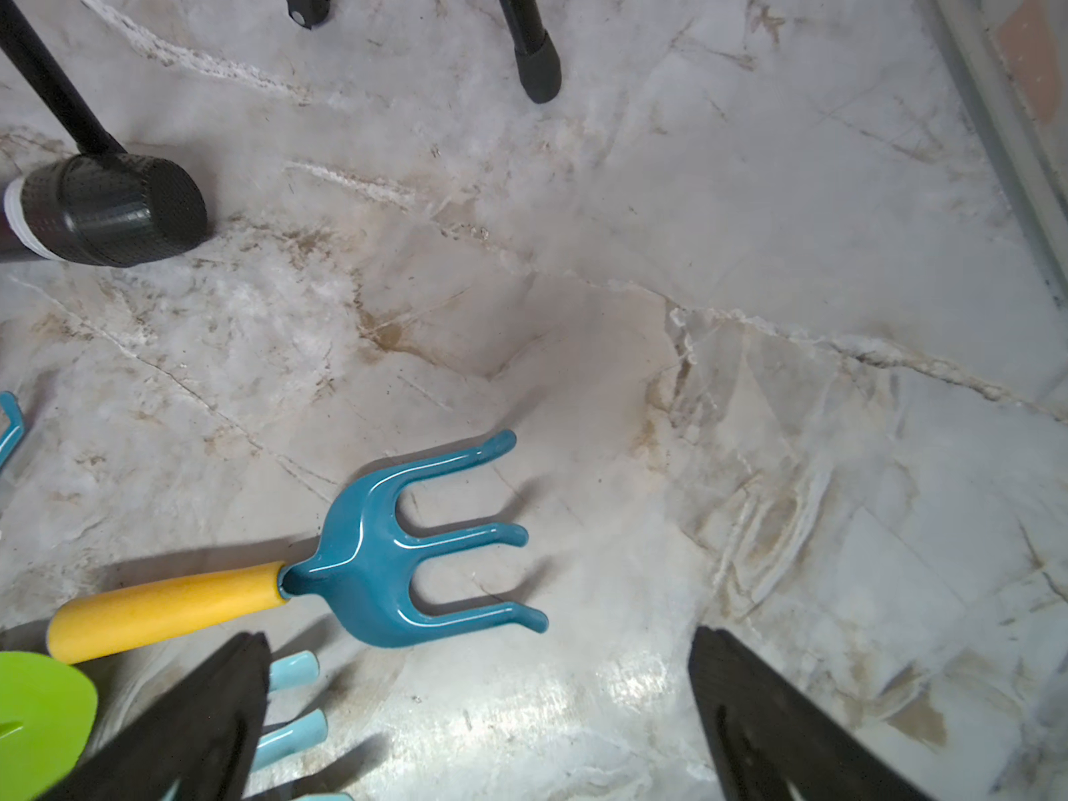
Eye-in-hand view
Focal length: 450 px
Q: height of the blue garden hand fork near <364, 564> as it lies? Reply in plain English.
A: It stands 2.3 centimeters high.
